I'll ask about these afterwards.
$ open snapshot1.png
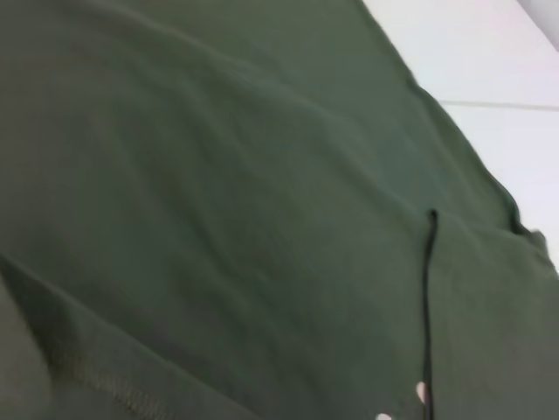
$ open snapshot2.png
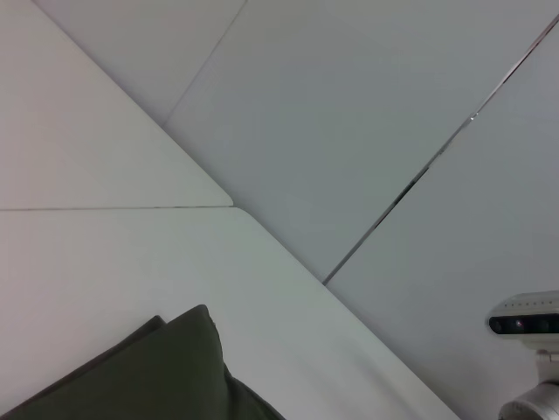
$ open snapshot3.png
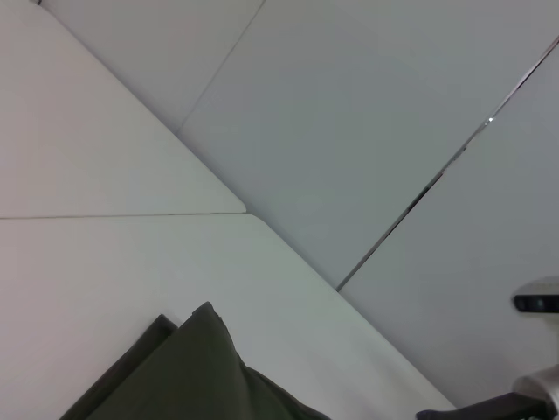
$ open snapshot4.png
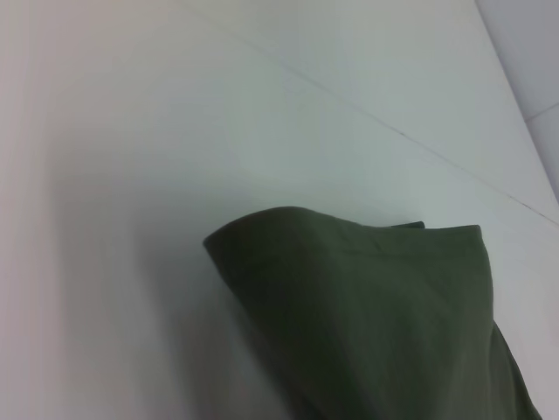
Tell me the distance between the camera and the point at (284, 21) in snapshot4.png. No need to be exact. 40 cm
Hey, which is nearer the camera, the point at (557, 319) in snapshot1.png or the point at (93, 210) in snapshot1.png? The point at (93, 210) in snapshot1.png
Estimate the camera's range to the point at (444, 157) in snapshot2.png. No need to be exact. 71 cm
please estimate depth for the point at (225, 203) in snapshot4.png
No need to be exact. 27 cm
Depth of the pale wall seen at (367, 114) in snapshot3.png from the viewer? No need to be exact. 76 cm
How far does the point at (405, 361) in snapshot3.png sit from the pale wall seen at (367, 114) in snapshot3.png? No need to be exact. 35 cm
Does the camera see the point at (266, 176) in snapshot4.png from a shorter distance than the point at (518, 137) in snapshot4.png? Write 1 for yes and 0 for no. 1
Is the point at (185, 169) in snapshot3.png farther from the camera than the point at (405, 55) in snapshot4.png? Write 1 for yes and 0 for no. 1
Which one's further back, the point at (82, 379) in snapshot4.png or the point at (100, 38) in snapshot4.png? The point at (100, 38) in snapshot4.png
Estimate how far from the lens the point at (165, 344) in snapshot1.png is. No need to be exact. 23 cm
